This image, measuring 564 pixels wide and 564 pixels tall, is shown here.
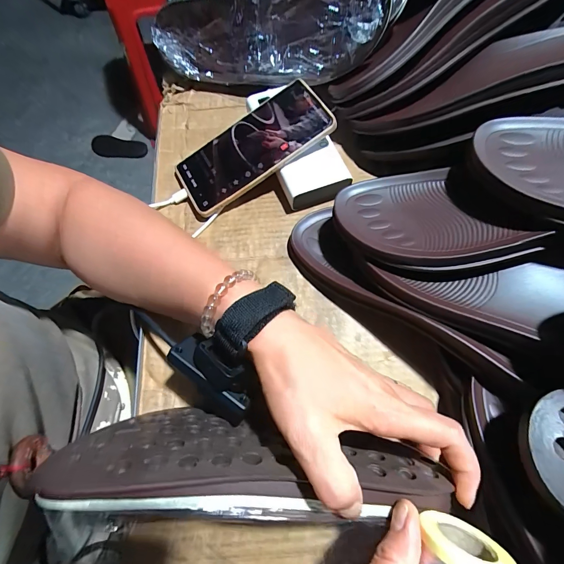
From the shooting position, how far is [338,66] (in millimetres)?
353

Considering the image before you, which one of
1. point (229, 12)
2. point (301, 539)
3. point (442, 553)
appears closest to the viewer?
point (442, 553)

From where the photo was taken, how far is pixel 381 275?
256 millimetres

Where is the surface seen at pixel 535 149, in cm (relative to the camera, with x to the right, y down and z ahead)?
(19.1, -9.9, 24.0)

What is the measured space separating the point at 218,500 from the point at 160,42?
0.445 m

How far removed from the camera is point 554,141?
240 millimetres

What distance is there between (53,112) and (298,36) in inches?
60.15

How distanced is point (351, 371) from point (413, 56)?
314 millimetres

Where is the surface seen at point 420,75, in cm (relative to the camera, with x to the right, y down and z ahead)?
(13.7, -20.4, 31.5)

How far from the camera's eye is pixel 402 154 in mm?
328

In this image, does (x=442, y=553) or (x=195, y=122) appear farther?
(x=195, y=122)

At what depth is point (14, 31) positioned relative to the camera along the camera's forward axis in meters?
1.265

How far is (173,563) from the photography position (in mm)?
228

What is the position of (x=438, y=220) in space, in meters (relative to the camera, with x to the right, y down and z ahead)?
(0.125, -0.049, 0.255)

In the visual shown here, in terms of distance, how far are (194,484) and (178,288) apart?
12.0cm

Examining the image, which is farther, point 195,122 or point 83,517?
point 195,122

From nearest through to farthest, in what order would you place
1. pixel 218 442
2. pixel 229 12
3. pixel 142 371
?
pixel 218 442, pixel 142 371, pixel 229 12

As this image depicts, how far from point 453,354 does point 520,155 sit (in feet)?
0.519

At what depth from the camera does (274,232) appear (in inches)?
12.98

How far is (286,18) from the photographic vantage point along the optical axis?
0.335 m

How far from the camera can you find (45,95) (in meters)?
1.361

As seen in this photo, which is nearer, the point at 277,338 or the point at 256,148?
the point at 277,338

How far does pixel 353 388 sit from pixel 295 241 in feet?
0.518
